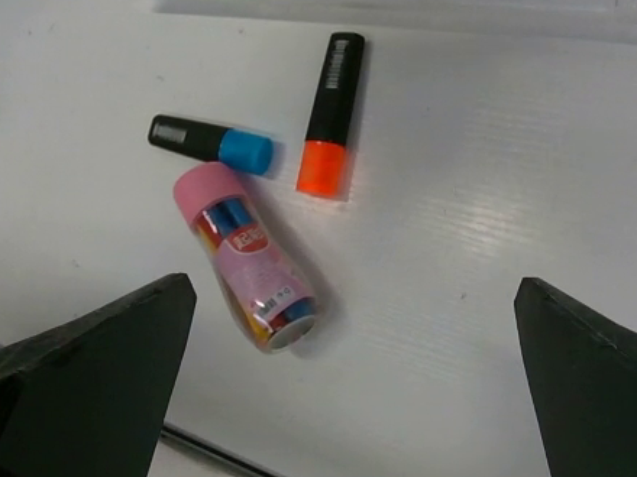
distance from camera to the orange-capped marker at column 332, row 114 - 35.1cm
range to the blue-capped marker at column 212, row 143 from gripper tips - 26.5cm
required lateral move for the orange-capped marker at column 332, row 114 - Left
